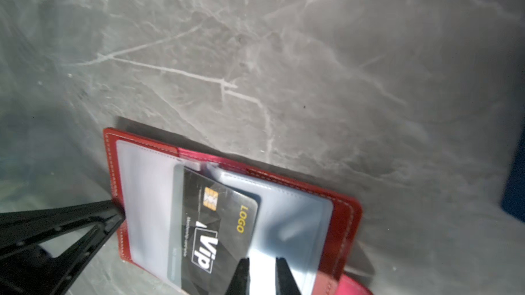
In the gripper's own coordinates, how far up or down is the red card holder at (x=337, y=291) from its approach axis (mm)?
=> down by 18
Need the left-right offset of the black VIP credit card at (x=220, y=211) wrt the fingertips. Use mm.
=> left by 22
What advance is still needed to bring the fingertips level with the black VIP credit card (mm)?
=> 25
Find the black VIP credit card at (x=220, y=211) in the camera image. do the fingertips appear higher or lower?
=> lower
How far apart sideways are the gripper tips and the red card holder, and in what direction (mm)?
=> right by 41
